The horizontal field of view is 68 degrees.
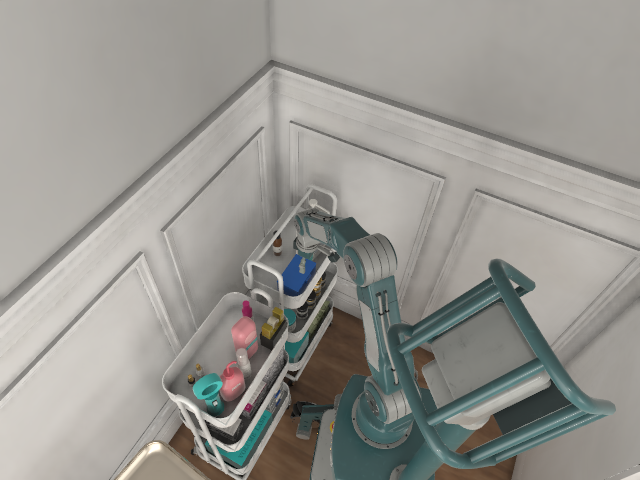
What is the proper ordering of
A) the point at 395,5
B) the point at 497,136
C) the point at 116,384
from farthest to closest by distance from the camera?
the point at 116,384, the point at 497,136, the point at 395,5

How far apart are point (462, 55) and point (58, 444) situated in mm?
1532

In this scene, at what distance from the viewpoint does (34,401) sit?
1.159 meters

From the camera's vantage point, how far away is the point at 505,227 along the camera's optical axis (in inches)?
62.18

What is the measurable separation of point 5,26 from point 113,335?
0.863 meters

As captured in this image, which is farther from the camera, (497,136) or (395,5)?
(497,136)

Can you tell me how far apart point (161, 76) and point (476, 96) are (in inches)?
32.72

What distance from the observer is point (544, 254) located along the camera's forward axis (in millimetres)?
1581

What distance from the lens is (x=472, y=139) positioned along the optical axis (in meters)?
1.387

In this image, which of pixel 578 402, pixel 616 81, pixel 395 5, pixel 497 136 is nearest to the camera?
pixel 578 402

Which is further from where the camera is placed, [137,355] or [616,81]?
[137,355]

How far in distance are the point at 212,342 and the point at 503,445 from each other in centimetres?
117.6

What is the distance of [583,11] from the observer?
1053 mm

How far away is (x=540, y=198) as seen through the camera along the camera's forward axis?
1.438 metres

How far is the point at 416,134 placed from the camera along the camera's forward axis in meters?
1.479

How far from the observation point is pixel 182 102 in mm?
1228

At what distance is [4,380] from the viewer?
41.05 inches

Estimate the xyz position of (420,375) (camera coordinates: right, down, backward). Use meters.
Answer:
(0.478, 0.644, -2.248)

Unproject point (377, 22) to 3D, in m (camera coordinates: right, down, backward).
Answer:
(0.158, -0.596, -1.295)

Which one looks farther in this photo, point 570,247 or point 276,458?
point 276,458

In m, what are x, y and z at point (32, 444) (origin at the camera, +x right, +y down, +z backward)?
(-0.740, 0.526, -1.216)

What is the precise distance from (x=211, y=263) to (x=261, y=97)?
0.619 m

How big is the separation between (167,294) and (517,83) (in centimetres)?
120.7
